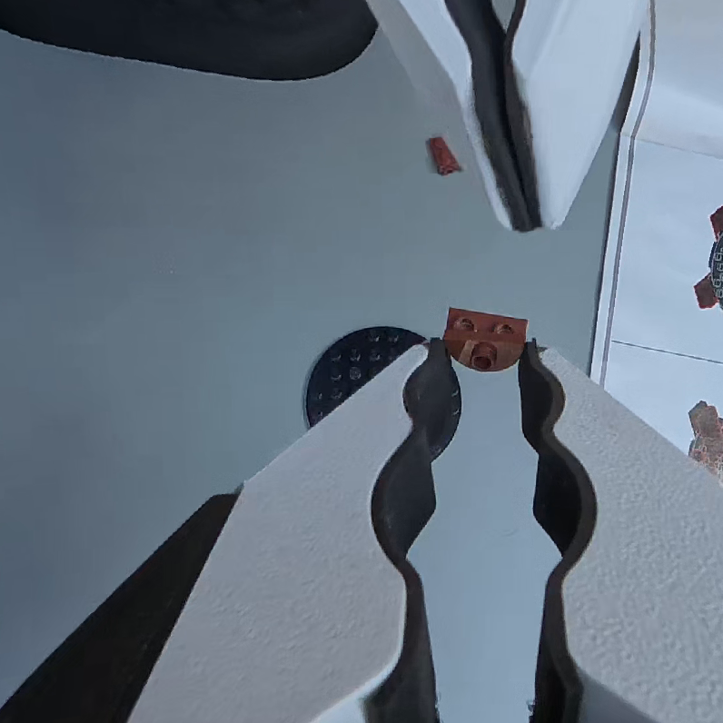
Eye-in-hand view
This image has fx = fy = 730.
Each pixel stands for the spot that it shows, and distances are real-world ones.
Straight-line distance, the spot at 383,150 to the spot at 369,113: 1.9 centimetres.
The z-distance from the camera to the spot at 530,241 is 32.6 centimetres.
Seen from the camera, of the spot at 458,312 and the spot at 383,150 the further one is the spot at 383,150.
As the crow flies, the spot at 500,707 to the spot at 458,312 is 20.4 centimetres.
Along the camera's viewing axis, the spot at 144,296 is 32.4 centimetres out.
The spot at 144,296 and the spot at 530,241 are 16.5 centimetres apart.
